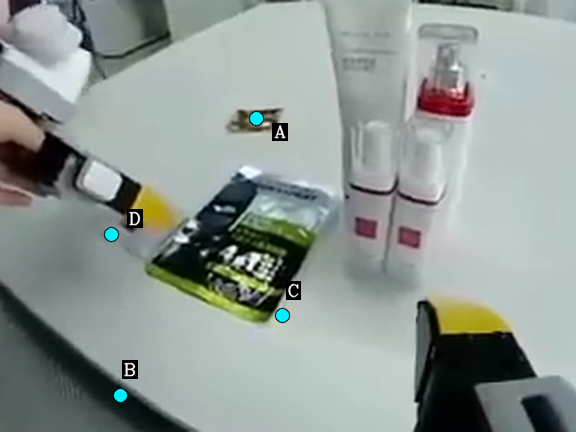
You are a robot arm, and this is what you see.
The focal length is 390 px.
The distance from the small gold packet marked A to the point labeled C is twelve inches.
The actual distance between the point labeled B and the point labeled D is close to six inches.
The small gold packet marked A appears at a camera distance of twenty inches.
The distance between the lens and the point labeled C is eleven inches.
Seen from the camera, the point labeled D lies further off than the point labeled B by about four inches.
